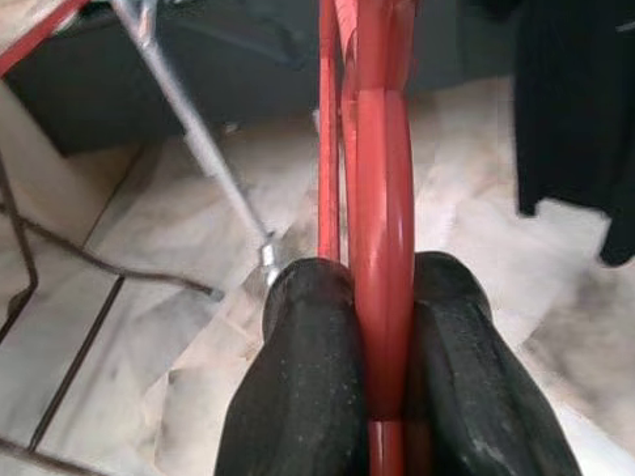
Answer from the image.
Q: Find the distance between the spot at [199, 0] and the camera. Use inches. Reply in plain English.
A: The z-distance from the camera to the spot at [199, 0] is 44 in.
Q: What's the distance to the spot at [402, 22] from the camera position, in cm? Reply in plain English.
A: The range from the camera to the spot at [402, 22] is 8 cm.
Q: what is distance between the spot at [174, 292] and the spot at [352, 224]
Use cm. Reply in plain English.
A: distance from the spot at [174, 292] to the spot at [352, 224] is roughly 125 cm
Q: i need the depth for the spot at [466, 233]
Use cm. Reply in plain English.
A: Along the camera's viewing axis, the spot at [466, 233] is 113 cm out.
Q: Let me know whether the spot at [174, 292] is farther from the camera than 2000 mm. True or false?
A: false
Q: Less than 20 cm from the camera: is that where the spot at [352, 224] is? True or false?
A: true
